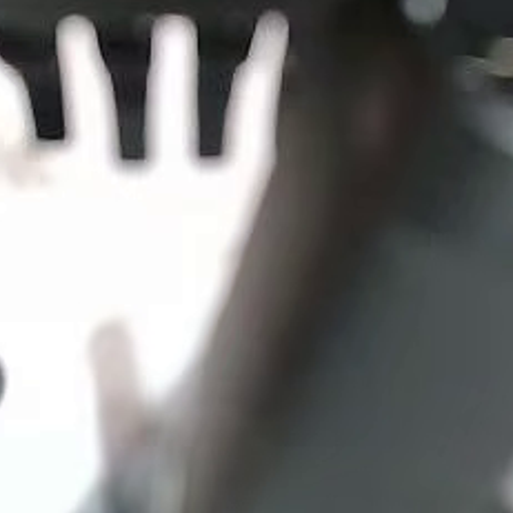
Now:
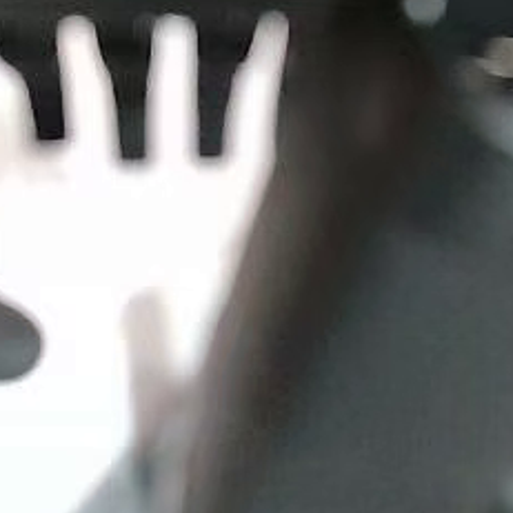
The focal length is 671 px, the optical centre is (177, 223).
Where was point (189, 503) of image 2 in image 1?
on the gripper
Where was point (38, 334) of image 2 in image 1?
[0, 371]
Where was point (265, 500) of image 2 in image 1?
on the gripper
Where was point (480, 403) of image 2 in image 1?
on the gripper
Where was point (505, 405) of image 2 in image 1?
on the gripper
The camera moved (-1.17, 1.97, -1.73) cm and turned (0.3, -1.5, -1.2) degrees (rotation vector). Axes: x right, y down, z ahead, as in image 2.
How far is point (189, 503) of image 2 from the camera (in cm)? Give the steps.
In image 1: it moves with the camera, so can't triangulate
Depth by eye ≈ 8.6 cm
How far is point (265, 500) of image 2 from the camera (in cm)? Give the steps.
In image 1: it moves with the camera, so can't triangulate
Depth by eye ≈ 7.5 cm
